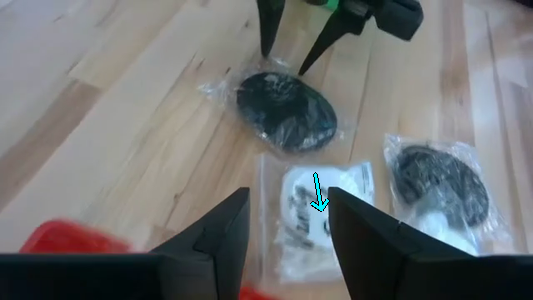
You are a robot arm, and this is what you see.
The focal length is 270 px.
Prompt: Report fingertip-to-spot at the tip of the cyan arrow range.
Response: 0.088 meters

